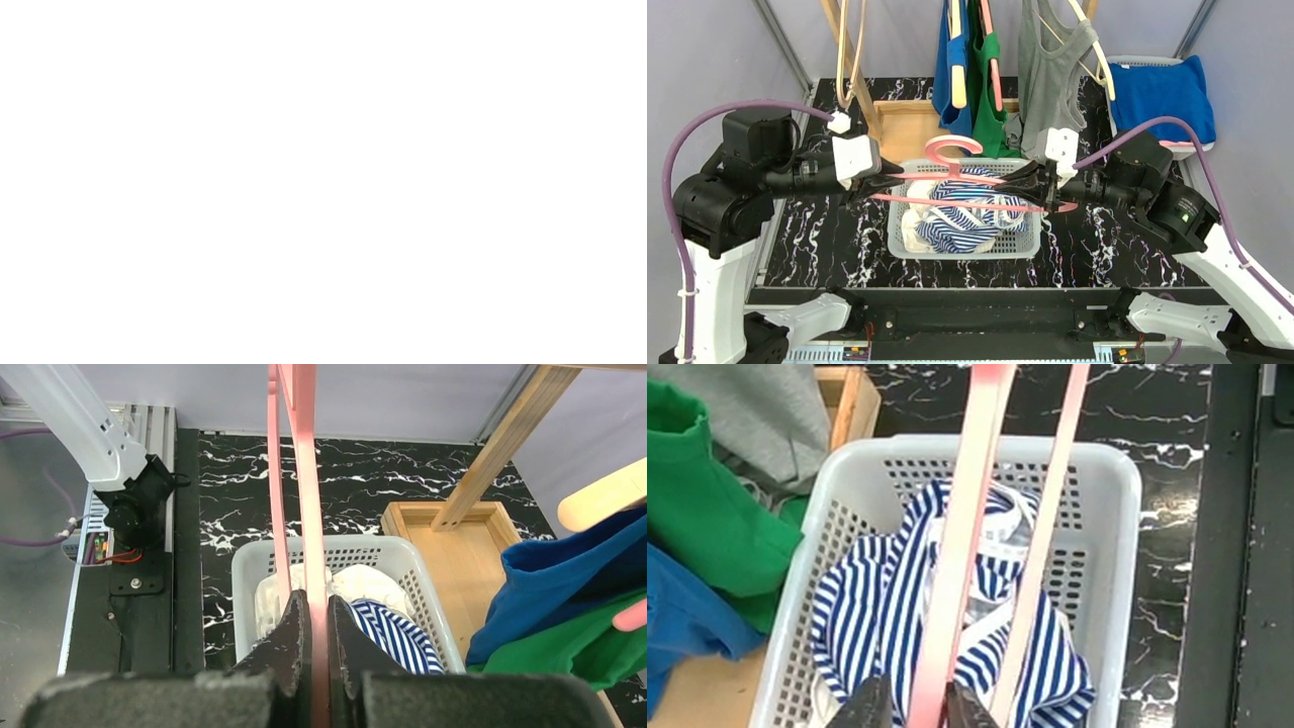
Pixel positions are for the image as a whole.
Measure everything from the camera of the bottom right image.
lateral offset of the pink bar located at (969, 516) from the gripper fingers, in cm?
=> right 0.9 cm
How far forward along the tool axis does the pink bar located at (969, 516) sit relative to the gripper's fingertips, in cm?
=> about 2.4 cm
